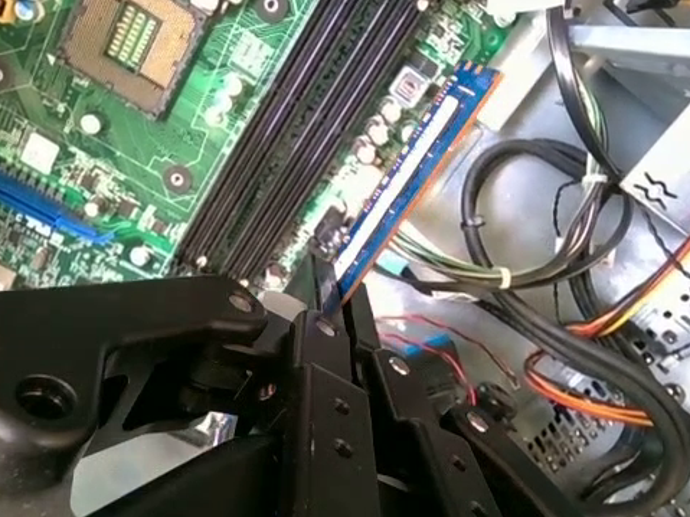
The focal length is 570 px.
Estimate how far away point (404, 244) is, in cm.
20.4
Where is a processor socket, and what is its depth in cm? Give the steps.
Pixel: (136, 30)
Edges: (79, 9), (185, 67)
Size in pixels = √((185 − 79)² + (67 − 9)²) = 121 px
Actual size ≈ 4.1 cm
Distance = focal length × actual size / size in pixels = 570 × 4.1 / 121 = 19.3 cm
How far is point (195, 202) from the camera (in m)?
0.238
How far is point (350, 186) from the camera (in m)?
0.228
